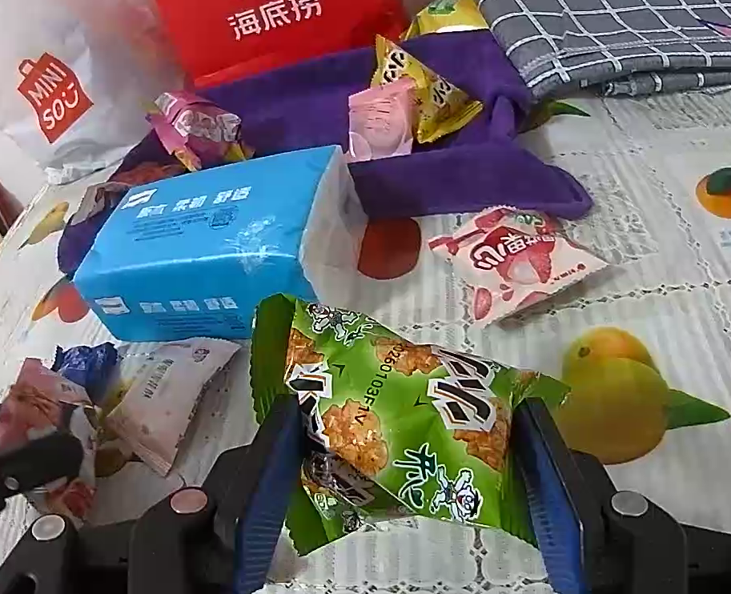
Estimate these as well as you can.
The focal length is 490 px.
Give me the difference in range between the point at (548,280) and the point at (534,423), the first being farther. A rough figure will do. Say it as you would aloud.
One hundred twelve millimetres.

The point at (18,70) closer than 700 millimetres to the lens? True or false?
True.

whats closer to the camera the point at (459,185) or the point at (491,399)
The point at (491,399).

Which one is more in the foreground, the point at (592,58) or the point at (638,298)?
The point at (638,298).

